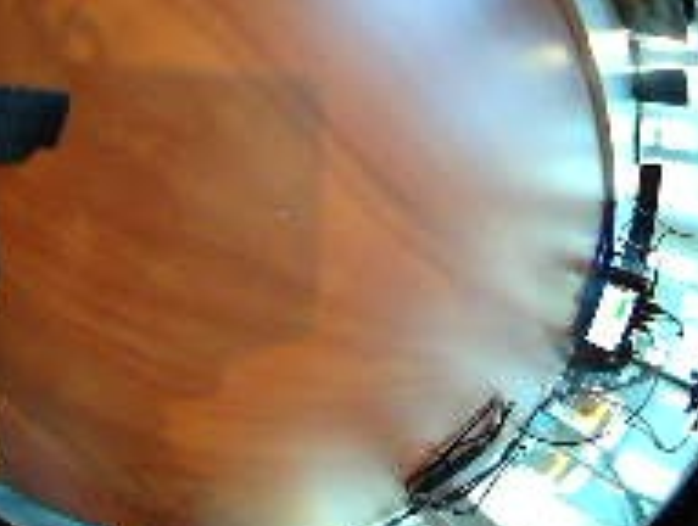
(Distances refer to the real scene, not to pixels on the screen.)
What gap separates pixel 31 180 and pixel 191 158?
50mm

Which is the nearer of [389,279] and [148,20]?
[148,20]

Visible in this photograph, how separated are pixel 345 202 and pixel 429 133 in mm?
44

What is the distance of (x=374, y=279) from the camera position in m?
0.115

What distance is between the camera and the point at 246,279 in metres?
0.087

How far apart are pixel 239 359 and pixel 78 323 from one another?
2.30 inches

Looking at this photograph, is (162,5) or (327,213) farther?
(327,213)

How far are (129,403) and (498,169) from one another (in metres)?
0.197

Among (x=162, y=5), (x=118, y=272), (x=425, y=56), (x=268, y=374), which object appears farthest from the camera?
(x=268, y=374)

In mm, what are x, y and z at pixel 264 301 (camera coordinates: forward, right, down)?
(94, -28, 14)

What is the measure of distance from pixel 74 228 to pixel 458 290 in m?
0.167

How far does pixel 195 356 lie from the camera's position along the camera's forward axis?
8.9cm

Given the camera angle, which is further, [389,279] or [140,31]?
[389,279]

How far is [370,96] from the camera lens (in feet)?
0.268

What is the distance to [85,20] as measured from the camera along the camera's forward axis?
0.030 m

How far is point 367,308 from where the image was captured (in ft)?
0.393

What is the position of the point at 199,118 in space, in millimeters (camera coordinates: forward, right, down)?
(59, -40, -38)

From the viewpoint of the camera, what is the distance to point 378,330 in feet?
0.424

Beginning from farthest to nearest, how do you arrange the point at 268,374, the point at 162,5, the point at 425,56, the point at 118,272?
1. the point at 268,374
2. the point at 425,56
3. the point at 118,272
4. the point at 162,5

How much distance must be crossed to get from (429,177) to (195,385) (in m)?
0.123

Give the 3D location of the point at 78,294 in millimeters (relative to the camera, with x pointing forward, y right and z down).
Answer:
(60, -80, 16)

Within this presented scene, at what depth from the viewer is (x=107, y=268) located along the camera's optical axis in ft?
0.205

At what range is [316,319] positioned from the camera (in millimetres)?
109
